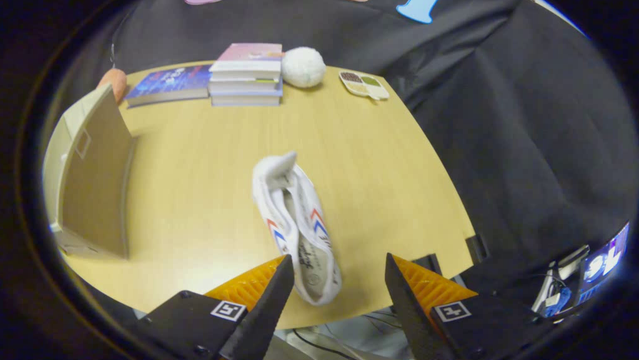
Estimate depth: pixel 346,283. (in centimeters) ~27.0 cm
What distance is pixel 414,319 from the camera at (centimeters)? ~6.5 cm
Depth estimate for pixel 340,281, please. (in centimeters) ~23.2 cm
In this photo, does pixel 228,149 lie less than 50 cm from the point the shot was taken from? (Y/N) Y
Pixel 413,112 further away than pixel 445,235? (Y/N) Y
